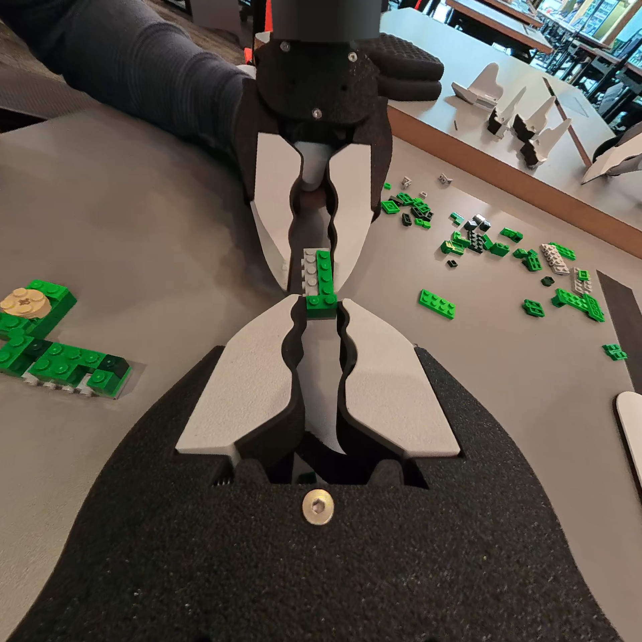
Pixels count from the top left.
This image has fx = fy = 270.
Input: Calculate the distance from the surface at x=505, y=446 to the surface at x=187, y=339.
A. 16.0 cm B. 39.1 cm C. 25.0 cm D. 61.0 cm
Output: A. 16.0 cm
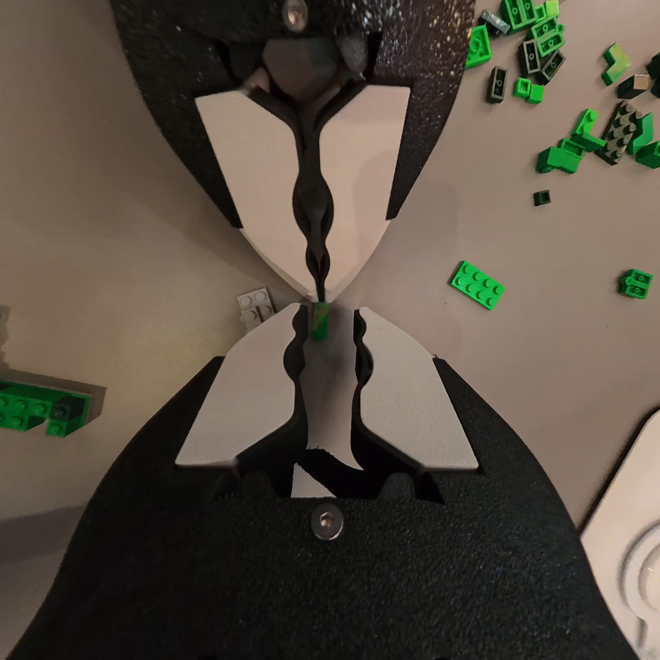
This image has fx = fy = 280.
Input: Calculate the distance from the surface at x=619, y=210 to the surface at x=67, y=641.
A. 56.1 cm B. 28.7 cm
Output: B. 28.7 cm
